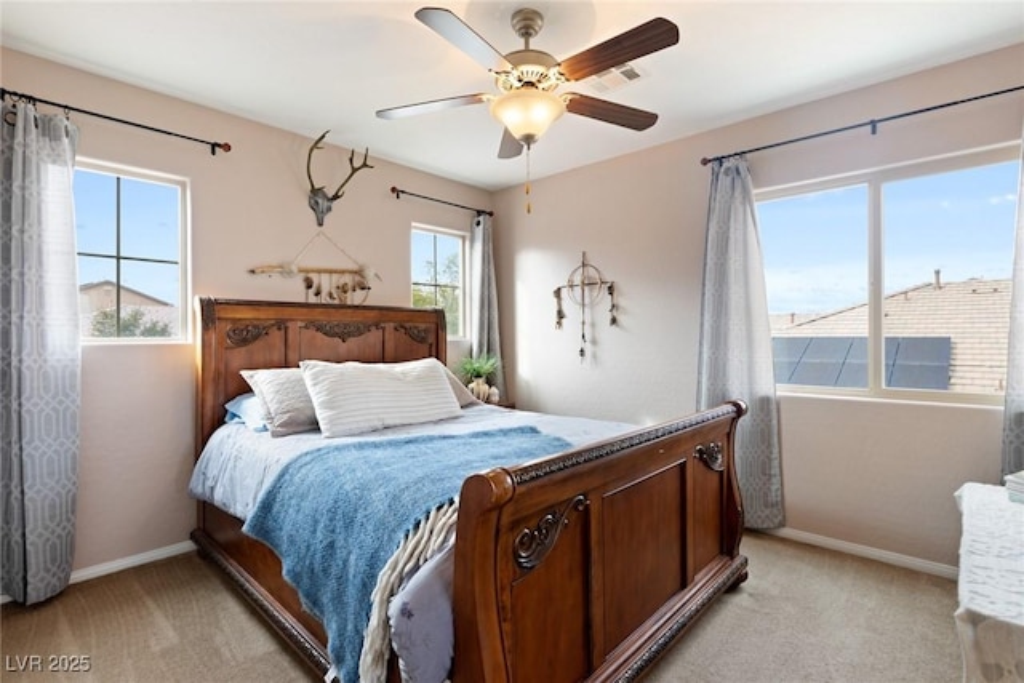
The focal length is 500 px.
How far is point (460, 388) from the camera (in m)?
3.363
